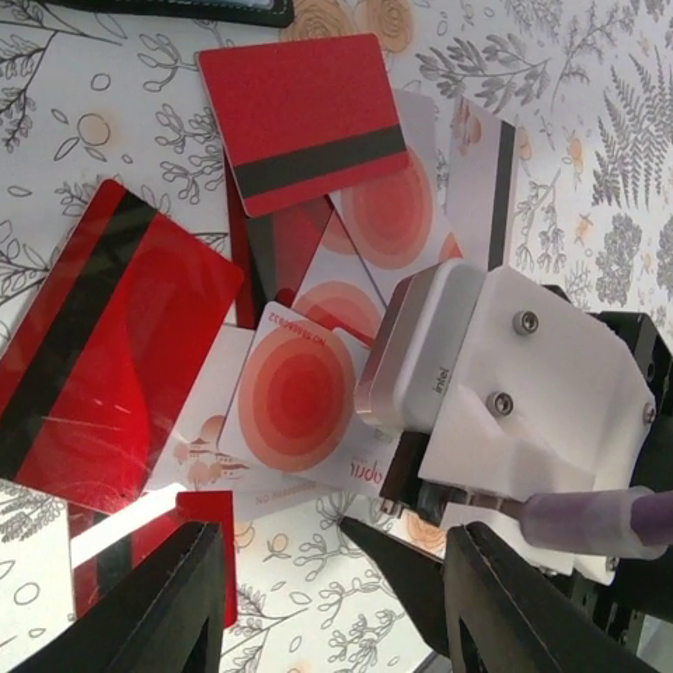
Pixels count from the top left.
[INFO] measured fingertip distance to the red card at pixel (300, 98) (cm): 16.9
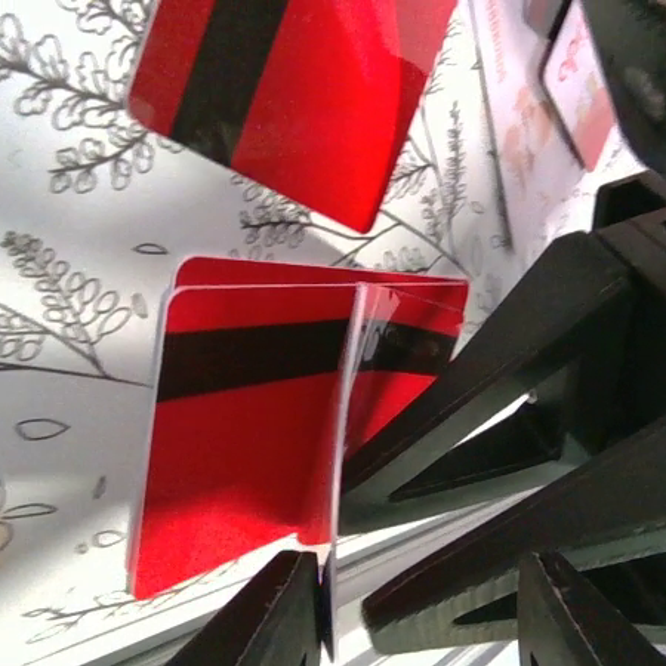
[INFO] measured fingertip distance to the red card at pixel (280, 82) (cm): 7.7
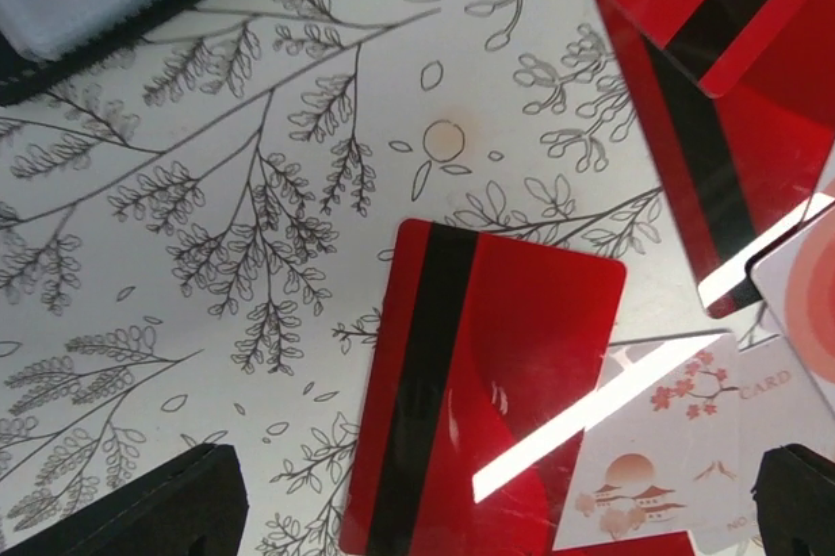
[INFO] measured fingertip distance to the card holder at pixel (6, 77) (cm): 11.9
